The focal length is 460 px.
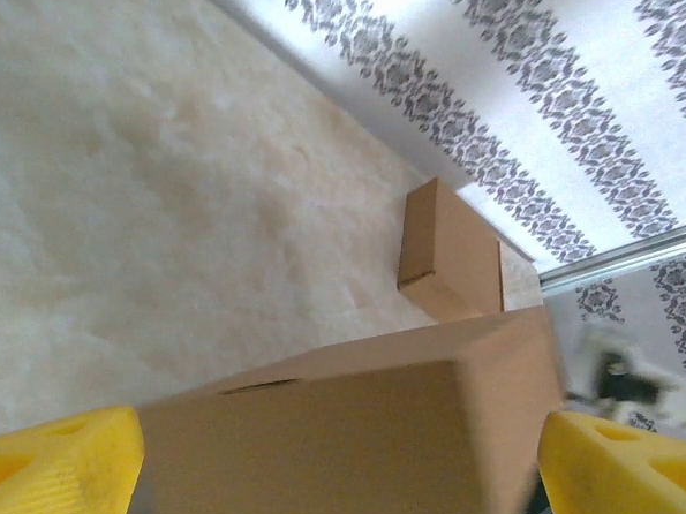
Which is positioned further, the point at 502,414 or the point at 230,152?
the point at 230,152

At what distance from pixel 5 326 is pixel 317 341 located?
0.23 metres

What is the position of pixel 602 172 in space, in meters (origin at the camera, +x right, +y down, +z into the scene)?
(0.394, -0.128, 0.691)

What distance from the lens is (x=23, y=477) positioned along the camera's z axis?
6.2cm

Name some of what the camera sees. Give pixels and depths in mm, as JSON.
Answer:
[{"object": "box", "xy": [356, 437], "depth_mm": 145}]

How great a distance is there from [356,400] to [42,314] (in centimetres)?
21.2

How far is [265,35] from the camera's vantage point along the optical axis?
526mm

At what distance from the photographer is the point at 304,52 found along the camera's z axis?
54.4 cm

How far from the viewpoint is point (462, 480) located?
0.412 feet

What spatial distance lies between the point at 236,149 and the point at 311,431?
32.0 cm

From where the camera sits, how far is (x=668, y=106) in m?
0.59

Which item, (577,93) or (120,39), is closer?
(120,39)

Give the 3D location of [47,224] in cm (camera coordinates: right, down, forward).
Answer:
(-18.3, -2.0, 27.7)

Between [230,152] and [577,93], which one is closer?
[230,152]

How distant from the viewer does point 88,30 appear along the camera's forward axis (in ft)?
1.14

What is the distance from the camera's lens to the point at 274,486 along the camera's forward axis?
0.16 metres

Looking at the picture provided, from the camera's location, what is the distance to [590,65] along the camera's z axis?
54.5 centimetres

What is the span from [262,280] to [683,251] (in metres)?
0.78
